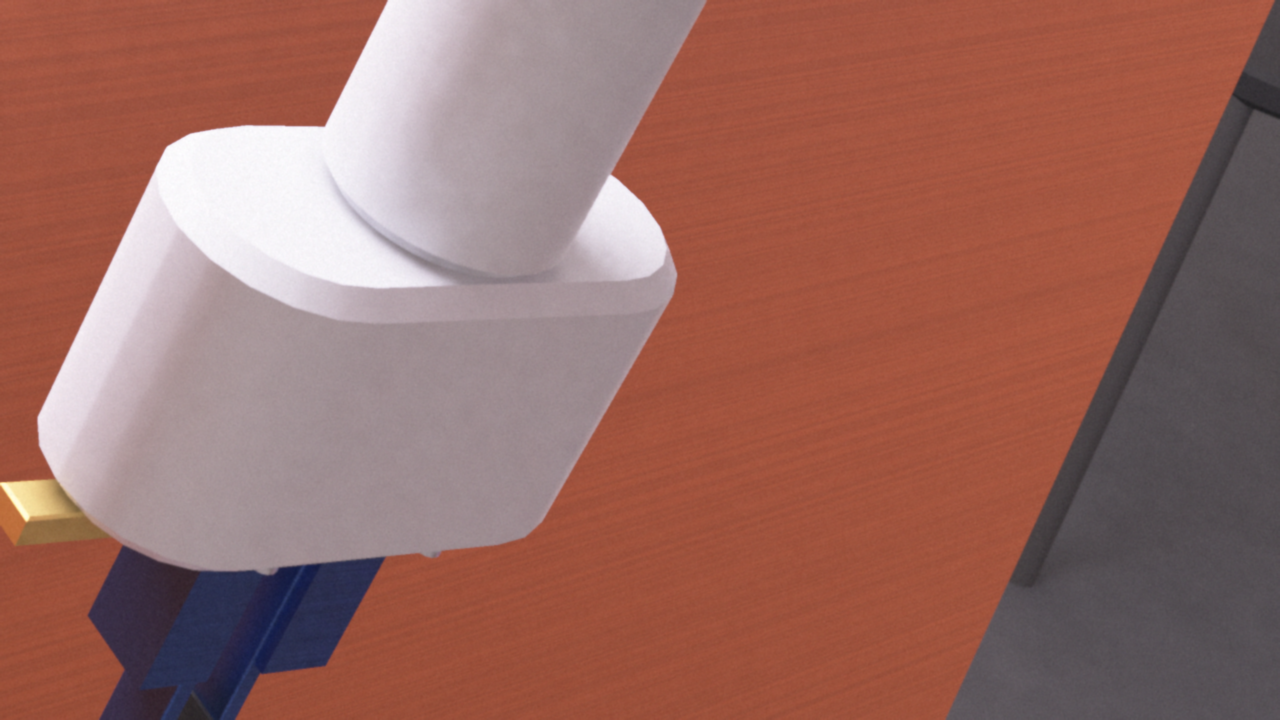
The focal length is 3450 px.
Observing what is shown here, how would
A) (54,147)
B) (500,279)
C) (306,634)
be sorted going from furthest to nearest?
1. (54,147)
2. (306,634)
3. (500,279)

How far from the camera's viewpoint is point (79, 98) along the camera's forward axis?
0.640m

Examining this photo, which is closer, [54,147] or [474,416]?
[474,416]

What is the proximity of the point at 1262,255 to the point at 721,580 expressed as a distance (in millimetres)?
2573

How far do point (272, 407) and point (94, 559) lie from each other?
0.233 metres

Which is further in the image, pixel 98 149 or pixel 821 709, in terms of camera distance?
pixel 821 709

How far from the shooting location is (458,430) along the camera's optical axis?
1.737 feet

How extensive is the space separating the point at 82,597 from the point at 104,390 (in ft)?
0.745

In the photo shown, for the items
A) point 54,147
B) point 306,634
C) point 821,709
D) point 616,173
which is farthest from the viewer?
point 821,709

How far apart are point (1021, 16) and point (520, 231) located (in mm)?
408

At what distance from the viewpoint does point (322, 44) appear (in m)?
0.684

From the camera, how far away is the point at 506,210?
0.505m

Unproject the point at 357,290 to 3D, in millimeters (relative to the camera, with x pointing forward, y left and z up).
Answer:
(497, 41, 10)

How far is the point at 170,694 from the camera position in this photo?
1.853 feet

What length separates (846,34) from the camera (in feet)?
2.732

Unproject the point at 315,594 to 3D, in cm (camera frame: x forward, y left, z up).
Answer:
(56.4, 5.3, -3.8)

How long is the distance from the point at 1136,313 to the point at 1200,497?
0.398 metres

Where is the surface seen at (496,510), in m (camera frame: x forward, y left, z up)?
(0.551, 0.023, -0.024)

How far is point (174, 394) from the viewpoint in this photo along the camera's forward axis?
502mm

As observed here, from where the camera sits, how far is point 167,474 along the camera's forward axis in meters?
0.508

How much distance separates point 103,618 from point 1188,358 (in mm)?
2667

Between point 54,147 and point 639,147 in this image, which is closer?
point 54,147

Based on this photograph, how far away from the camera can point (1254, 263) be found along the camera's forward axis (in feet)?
11.206
